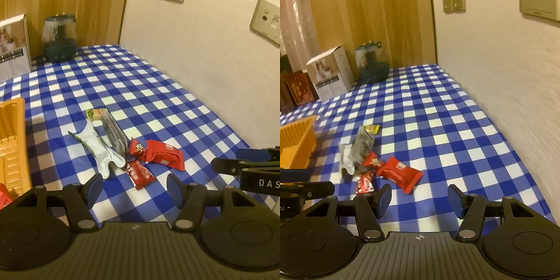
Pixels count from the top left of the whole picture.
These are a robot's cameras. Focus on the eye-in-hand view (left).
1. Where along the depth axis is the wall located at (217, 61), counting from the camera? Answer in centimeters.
approx. 35.4 cm
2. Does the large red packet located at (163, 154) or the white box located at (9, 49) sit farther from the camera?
the white box
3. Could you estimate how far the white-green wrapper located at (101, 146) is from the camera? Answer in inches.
approx. 9.9 in
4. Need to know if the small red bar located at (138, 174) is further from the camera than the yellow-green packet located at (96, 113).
nope
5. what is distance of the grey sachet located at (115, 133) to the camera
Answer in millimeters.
approx. 252 mm
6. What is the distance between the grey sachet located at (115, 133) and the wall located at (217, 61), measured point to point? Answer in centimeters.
approx. 31.7 cm
